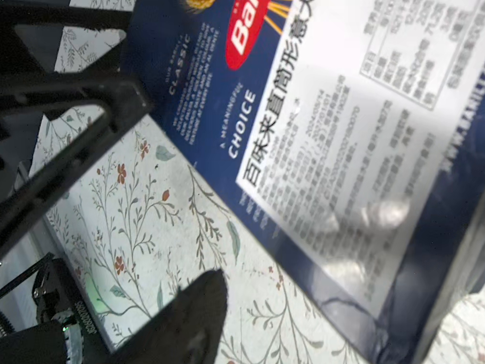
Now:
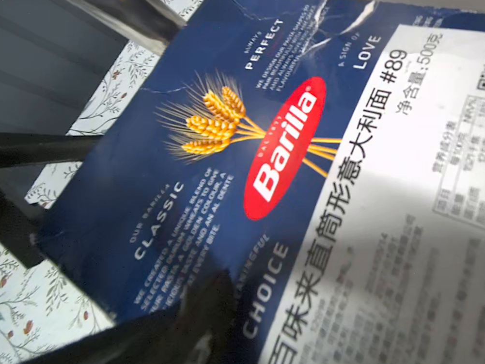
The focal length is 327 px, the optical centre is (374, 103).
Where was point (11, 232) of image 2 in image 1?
moved
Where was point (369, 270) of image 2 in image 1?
moved
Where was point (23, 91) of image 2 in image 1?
out of view
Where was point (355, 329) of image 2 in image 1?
moved
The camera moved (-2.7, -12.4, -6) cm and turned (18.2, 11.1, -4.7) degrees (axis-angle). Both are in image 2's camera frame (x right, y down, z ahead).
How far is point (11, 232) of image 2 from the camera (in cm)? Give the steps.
Match in image 1: it moved, so can't triangulate
Depth by eye ≈ 14.2 cm
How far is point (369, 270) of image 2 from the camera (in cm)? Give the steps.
Match in image 1: it moved, so can't triangulate
Depth by eye ≈ 8.2 cm
